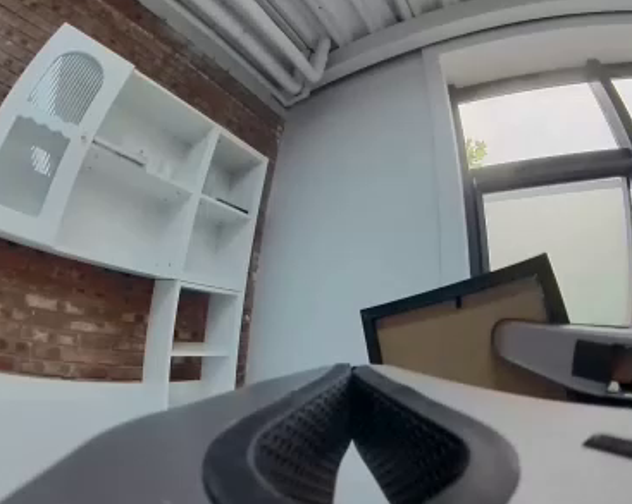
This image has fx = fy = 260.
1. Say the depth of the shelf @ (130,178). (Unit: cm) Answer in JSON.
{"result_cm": 84.8}
